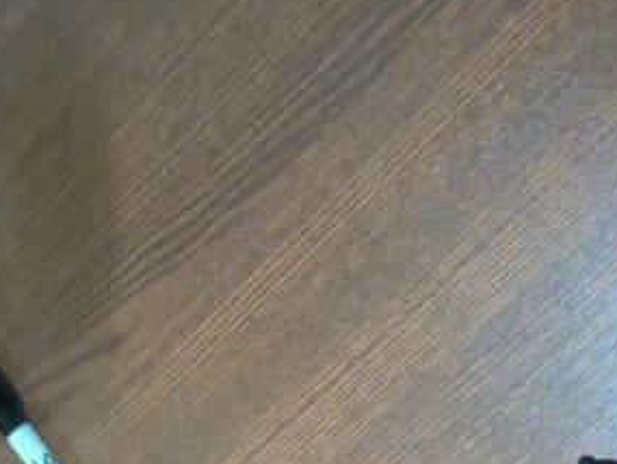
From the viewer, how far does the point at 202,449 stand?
30.3cm

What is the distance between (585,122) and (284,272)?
0.427 feet

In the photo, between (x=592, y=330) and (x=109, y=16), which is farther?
(x=109, y=16)

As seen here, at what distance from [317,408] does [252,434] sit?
1.21 inches

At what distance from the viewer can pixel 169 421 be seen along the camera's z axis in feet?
0.999

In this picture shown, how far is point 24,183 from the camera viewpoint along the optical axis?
0.309m

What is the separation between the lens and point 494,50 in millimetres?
280

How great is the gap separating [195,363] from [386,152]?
0.394 feet

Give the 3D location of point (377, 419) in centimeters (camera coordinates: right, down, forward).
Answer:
(2.8, 7.7, 29.3)

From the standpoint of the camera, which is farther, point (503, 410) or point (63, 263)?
point (63, 263)

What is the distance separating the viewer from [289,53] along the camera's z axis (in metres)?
0.291

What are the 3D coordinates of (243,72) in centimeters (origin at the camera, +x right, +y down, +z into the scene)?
(-2.8, -6.7, 29.4)

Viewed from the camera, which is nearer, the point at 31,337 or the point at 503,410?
the point at 503,410

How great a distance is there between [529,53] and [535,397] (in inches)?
5.27

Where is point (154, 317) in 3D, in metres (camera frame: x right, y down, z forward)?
(-0.068, 0.038, 0.303)

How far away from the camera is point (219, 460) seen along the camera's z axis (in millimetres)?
303

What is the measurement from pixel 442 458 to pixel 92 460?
154mm

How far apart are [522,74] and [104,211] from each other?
181 millimetres

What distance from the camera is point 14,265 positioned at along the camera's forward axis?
1.021 ft

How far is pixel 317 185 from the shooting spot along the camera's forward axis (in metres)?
0.292

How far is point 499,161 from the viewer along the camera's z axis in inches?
11.09
